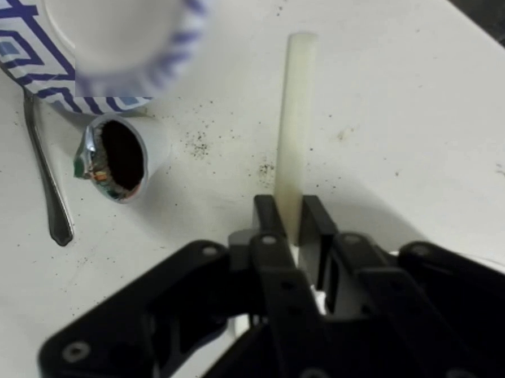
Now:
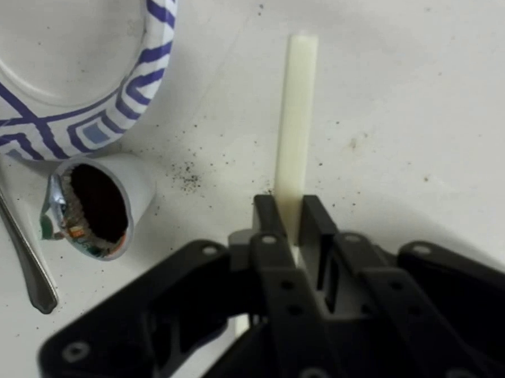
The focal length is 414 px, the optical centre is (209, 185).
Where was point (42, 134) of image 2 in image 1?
[83, 91]
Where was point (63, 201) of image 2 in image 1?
[93, 149]
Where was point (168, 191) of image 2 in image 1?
[180, 154]
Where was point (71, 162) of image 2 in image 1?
[104, 117]
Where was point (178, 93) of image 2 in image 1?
[201, 72]
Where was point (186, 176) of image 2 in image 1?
[197, 144]
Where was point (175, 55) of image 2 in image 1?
[203, 40]
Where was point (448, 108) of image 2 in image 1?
[422, 116]
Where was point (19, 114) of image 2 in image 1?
[65, 71]
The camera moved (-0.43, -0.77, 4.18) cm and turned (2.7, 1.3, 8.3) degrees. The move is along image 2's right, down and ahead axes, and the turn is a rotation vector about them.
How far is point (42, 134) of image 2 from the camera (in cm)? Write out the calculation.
Match in image 1: (83, 91)
Lens distortion: small
Corrected for the turn = (83, 91) rotated by (-2.7, -1.3, -8.3) degrees = (63, 130)
Parallax in x = 63 - 42 = 21 px
Pixels from centre = 63 - 209 = -146 px
Depth = (focal length * move right - pixels from centre * move ahead) / parallax = (414 * (-0.43) - (-146) * 4.18) / 21 = (-178.02 - (-610.28)) / 21 = 432.26 / 21 = 20.6 cm
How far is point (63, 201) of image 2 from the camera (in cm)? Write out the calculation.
Match in image 1: (93, 149)
Lens distortion: small
Corrected for the turn = (93, 149) rotated by (-2.7, -1.3, -8.3) degrees = (80, 186)
Parallax in x = 80 - 63 = 17 px
Pixels from centre = 80 - 209 = -129 px
Depth = (focal length * move right - pixels from centre * move ahead) / parallax = (414 * (-0.43) - (-129) * 4.18) / 17 = (-178.02 - (-539.22)) / 17 = 361.2 / 17 = 21.2 cm
